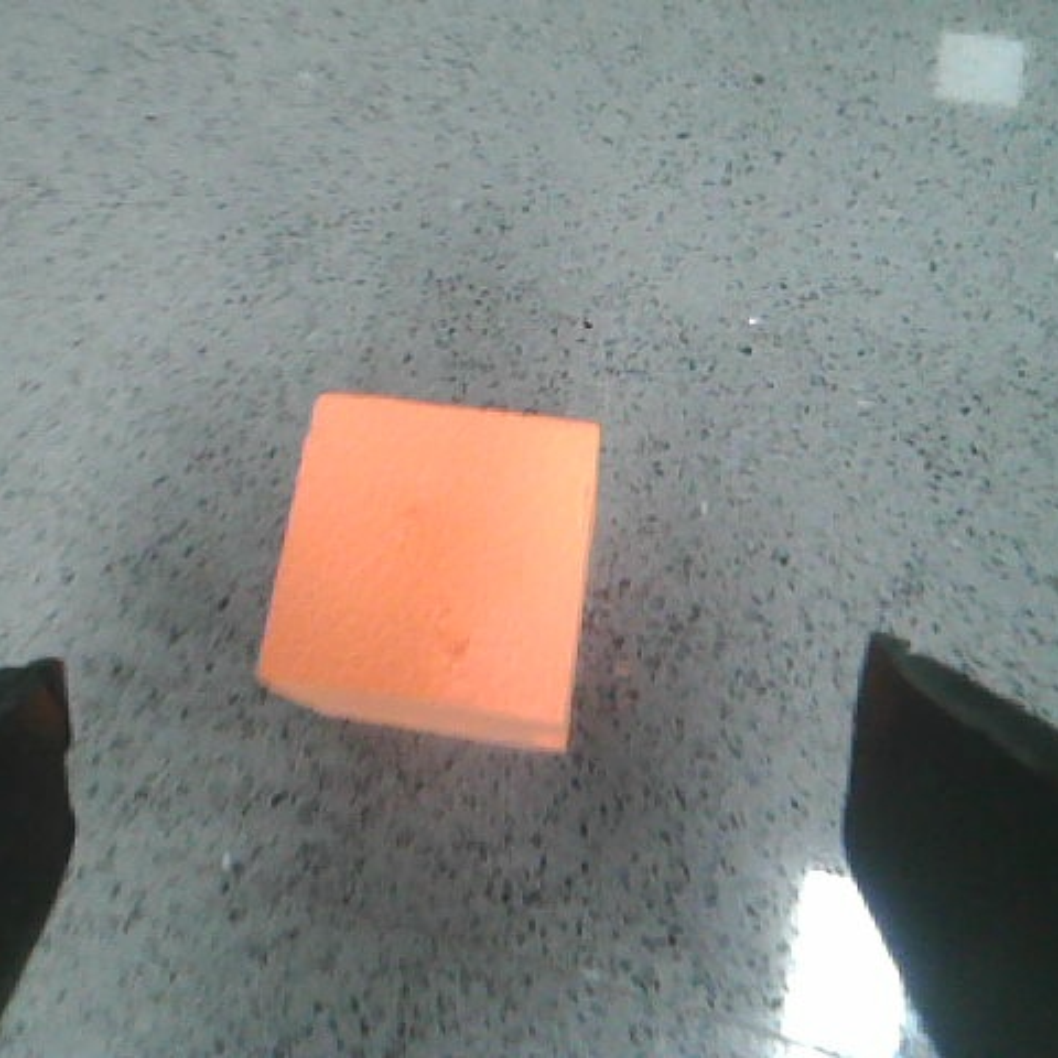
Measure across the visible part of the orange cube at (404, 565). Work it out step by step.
Real size ≈ 5.9 cm
Endpoints: (286, 550), (586, 588)
Size in the image = √((586 − 286)² + (588 − 550)²) = 302 px
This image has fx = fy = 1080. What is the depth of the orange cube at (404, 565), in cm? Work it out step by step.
Distance = focal length × real size ÷ size in the image = 1080 × 5.9 ÷ 302 = 21.1 cm
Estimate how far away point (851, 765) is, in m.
0.099
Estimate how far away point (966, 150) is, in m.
0.291
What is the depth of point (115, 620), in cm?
27.7
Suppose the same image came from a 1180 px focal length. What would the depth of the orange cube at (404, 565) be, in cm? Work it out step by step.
Distance = focal length × real size ÷ size in the image = 1180 × 5.9 ÷ 302 = 23.1 cm
